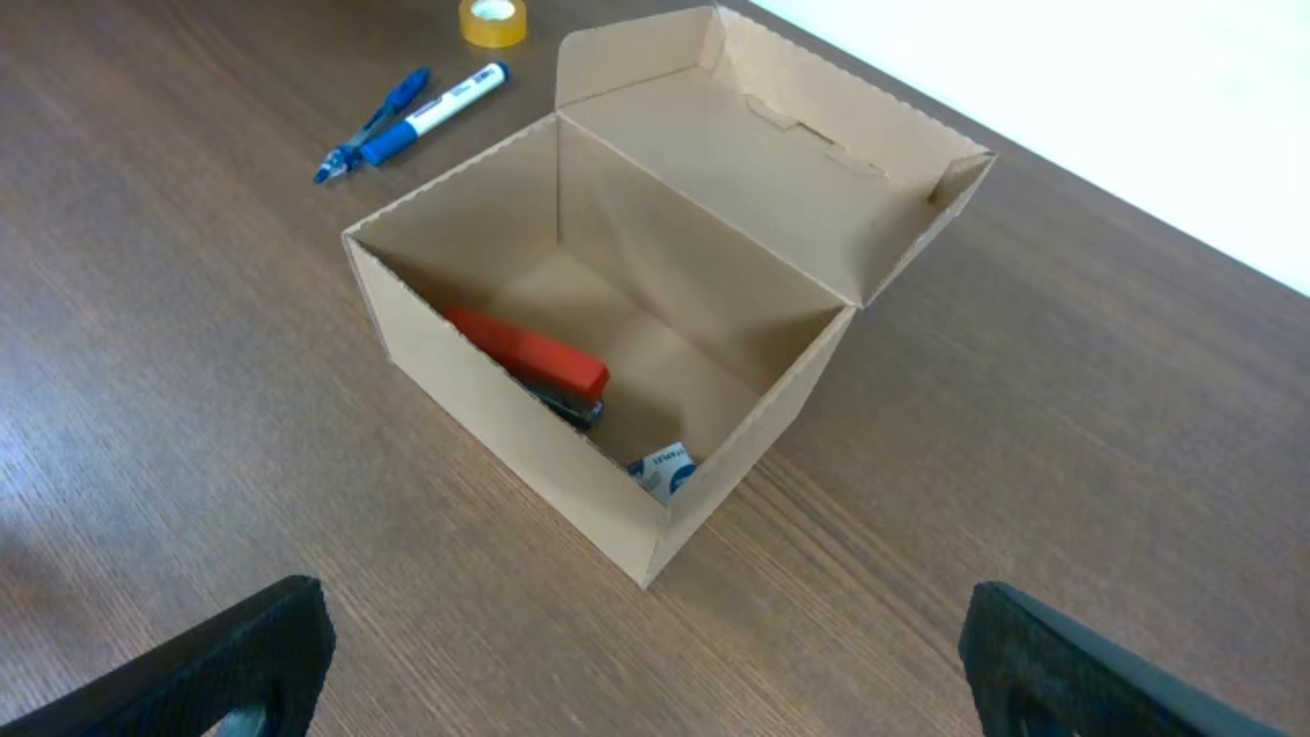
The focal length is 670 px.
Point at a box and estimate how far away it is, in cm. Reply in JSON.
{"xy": [684, 224], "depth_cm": 34.3}
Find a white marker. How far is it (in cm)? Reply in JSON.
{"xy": [465, 93], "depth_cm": 49.6}
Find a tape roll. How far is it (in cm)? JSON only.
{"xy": [488, 29], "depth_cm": 54.5}
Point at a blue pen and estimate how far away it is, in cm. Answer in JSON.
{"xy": [342, 160], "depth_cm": 45.0}
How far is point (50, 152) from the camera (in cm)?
44.1
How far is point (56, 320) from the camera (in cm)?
37.0
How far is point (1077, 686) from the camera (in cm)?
7.1
